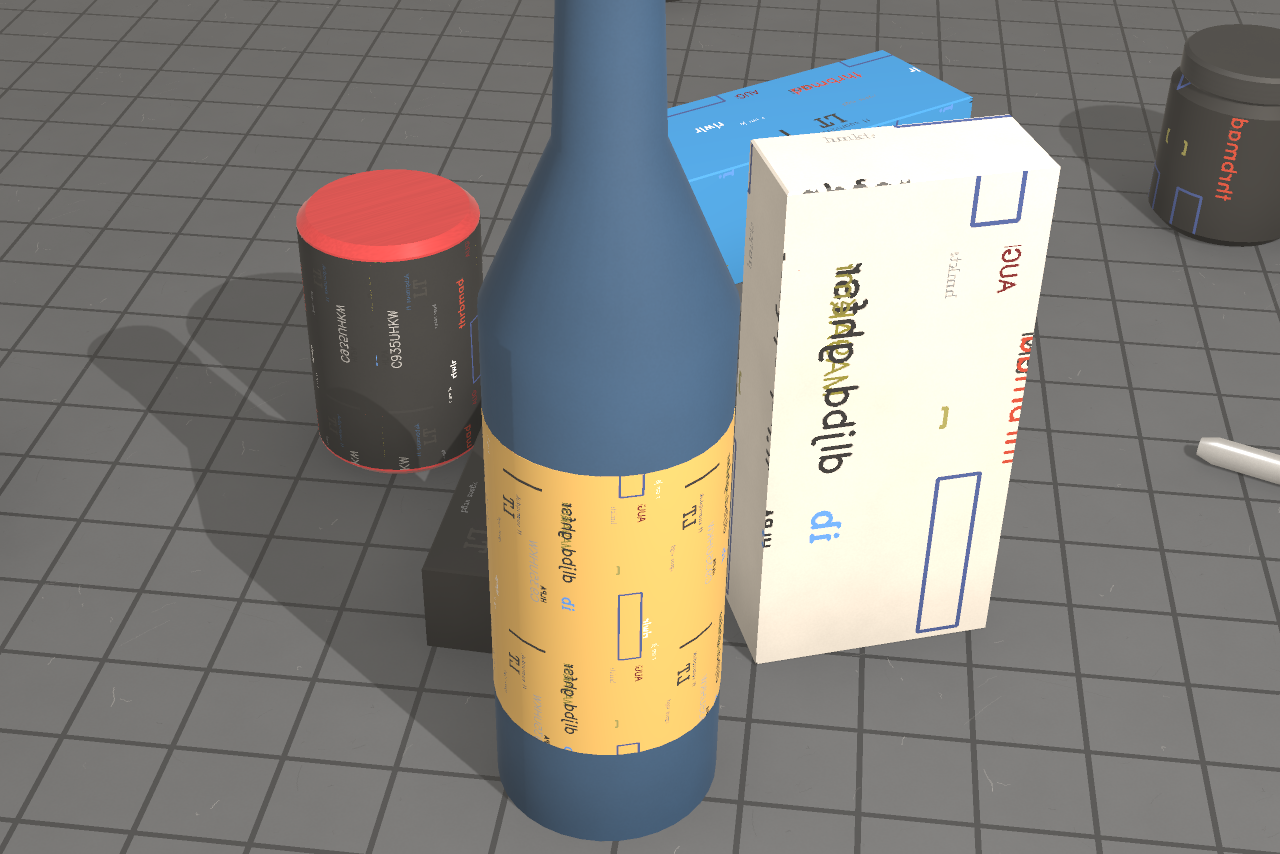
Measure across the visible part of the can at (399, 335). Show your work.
True span: about 12.6 cm
Endpoints: (383, 170), (413, 472)
Span in pixels = sqrt((413 - 383)^2 + (472 - 170)^2) = 303 px
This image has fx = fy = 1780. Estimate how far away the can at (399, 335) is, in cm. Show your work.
Distance from the camera = focal length * true span / span in pixels = 1780 * 12.6 / 303 = 74.0 cm
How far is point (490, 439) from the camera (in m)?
0.53
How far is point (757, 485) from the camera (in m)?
0.63
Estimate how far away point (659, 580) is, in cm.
53.2
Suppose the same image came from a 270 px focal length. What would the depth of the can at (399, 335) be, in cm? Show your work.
Distance from the camera = focal length * true span / span in pixels = 270 * 12.6 / 303 = 11.2 cm
